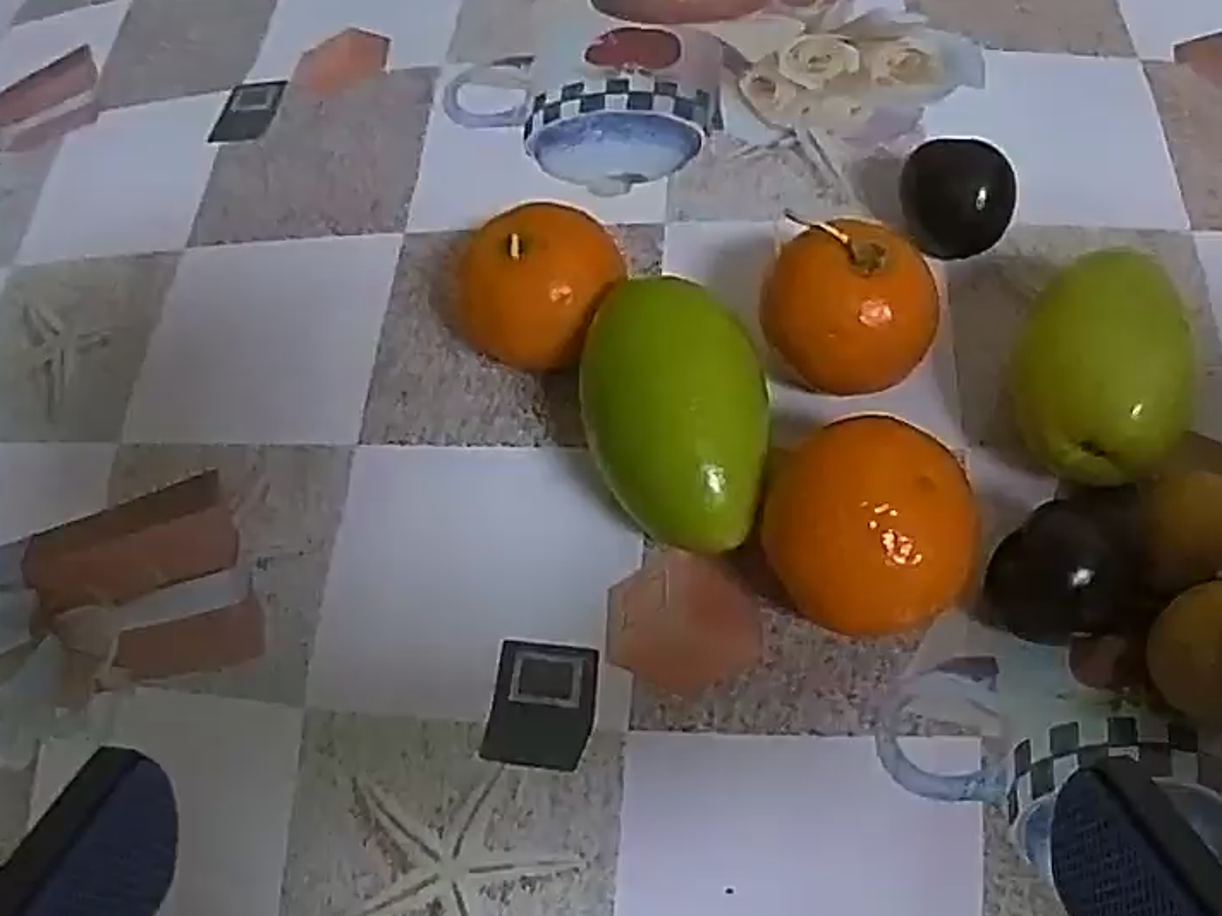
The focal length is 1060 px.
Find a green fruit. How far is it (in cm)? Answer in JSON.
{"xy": [667, 373], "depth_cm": 19.1}
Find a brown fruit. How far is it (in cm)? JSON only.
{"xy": [1221, 636], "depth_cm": 16.3}
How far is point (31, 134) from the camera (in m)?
0.310
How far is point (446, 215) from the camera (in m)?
0.261
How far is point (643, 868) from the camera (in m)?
0.180
